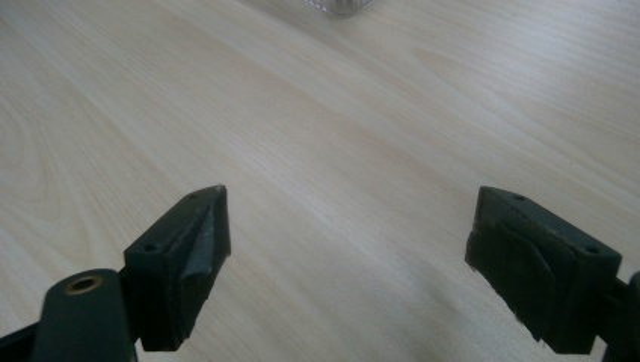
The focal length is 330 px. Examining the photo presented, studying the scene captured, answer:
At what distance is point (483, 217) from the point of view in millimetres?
92

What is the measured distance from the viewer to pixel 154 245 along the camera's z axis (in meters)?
0.07

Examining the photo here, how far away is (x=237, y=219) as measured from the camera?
14.6 centimetres

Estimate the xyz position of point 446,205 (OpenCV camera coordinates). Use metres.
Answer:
(0.055, 0.010, 0.142)

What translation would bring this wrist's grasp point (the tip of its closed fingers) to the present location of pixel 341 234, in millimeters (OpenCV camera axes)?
(1, 14, 27)

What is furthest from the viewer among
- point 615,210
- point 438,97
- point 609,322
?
point 438,97

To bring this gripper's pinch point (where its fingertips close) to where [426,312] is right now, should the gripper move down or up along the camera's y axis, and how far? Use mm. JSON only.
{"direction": "down", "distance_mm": 41}

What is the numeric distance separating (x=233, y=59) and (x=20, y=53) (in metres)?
0.15

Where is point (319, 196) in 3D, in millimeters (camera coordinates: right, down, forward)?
(0, 7, 149)

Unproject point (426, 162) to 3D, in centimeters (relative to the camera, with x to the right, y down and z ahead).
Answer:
(5.0, -0.9, 15.3)

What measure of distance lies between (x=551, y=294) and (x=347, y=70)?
0.15 metres

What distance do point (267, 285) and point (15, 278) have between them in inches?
4.37

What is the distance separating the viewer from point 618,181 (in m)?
0.14

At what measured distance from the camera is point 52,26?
228mm

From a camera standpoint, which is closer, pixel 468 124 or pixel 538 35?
pixel 468 124

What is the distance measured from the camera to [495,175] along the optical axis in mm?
147

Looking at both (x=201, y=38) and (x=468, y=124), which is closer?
(x=468, y=124)

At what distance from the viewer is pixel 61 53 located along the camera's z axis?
0.698ft

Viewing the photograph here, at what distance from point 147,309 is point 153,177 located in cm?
10.9

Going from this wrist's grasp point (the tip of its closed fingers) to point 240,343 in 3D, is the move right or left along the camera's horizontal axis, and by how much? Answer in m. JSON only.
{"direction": "left", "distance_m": 0.038}

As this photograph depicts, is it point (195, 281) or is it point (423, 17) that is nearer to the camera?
point (195, 281)

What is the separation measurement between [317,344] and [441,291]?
51mm

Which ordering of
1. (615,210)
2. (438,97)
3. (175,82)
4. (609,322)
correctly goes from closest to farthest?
(609,322), (615,210), (438,97), (175,82)

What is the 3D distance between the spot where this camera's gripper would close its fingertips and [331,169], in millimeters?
45

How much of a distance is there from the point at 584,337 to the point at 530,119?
12.2 centimetres

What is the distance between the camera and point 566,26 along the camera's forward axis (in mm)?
189

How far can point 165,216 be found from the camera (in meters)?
0.08
